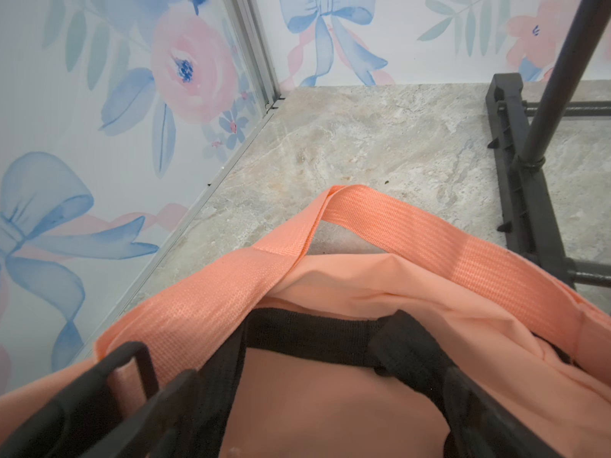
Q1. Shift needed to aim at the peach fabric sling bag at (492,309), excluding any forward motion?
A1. 81 mm right, 2 mm up

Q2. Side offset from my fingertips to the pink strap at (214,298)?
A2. 57 mm left

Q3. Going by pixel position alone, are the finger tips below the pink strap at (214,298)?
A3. yes

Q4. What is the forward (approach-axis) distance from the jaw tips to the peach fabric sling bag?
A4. about 32 mm

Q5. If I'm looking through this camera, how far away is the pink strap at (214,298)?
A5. about 134 mm

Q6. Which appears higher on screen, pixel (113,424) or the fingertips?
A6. the fingertips

